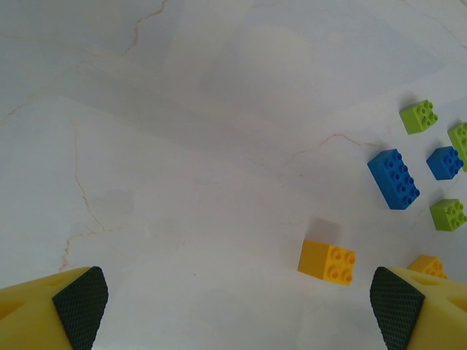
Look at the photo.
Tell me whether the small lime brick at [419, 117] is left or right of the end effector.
I'm going with right.
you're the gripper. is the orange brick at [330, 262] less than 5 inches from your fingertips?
No.
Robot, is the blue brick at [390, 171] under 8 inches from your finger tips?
No.
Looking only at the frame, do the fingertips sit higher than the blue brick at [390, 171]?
No.
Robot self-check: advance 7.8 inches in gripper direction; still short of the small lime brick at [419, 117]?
Yes.
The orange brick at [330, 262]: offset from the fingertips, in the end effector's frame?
Shift 3.2 inches right, 4.2 inches down and 4.9 inches forward.
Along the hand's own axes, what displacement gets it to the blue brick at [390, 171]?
The fingertips will meet the blue brick at [390, 171] after a gripper-frame move of 6.7 inches right, 2.4 inches down and 8.6 inches forward.
